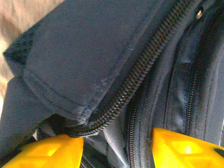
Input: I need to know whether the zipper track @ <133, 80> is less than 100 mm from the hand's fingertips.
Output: Yes
